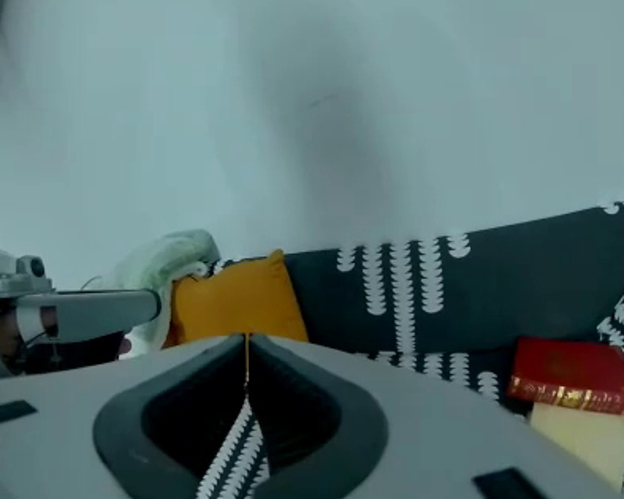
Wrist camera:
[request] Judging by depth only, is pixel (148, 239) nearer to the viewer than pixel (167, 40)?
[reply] no
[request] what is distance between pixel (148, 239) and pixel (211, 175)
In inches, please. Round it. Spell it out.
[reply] twenty inches
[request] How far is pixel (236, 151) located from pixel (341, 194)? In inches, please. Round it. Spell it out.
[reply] eleven inches
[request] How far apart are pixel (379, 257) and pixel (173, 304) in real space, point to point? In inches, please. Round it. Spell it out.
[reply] twenty-four inches
